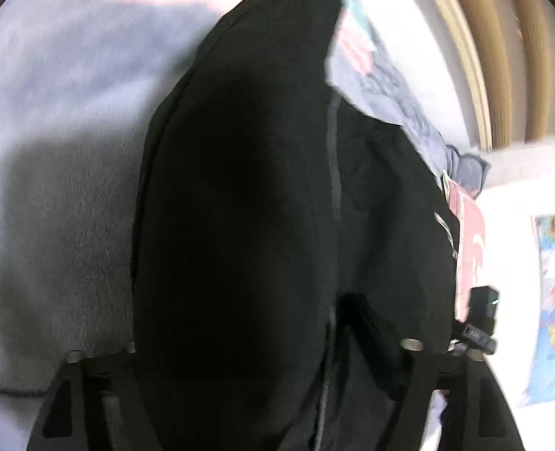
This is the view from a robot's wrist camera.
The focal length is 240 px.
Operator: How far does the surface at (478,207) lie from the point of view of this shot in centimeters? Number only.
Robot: 68.4
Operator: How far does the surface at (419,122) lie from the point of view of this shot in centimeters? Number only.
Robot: 53.9
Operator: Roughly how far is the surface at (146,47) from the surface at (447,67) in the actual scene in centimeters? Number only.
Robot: 78.7
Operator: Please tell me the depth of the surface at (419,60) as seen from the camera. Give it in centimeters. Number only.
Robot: 47.8
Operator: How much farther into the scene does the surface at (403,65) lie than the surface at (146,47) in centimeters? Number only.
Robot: 43.0
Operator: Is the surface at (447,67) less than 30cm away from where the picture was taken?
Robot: no
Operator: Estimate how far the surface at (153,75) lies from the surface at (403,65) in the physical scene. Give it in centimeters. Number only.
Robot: 72.1
